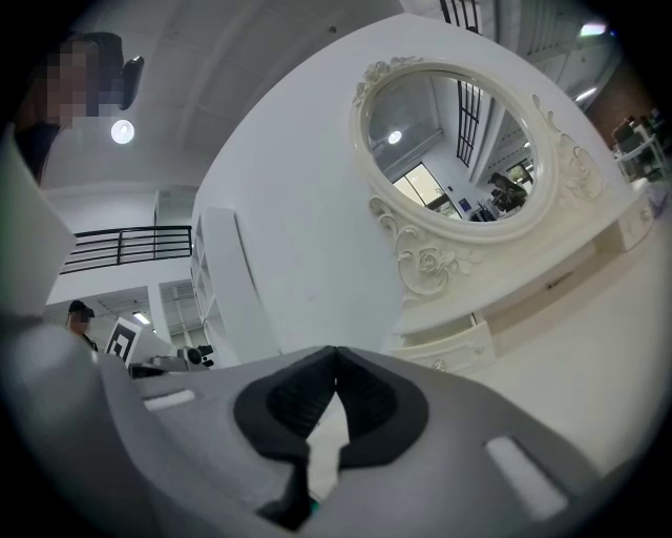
Next: the small drawer near (448, 348) or pixel (218, 298), which is closer to the camera? Answer: the small drawer near (448, 348)
How far would I have to move to get from pixel (462, 339) to the small drawer near (448, 348) in a straight line? Answer: 2.5 cm
Please determine whether pixel (477, 242) is closer to the camera than pixel (282, 290). Answer yes or no. Answer: yes
How far off is pixel (205, 275) from whoever took this picture? Answer: 94.6 cm
How far into the scene is pixel (249, 342), counting from the camera? Answer: 77.0 cm
Check which of pixel (410, 170) and pixel (462, 339) is farther from the camera. Answer: pixel (410, 170)
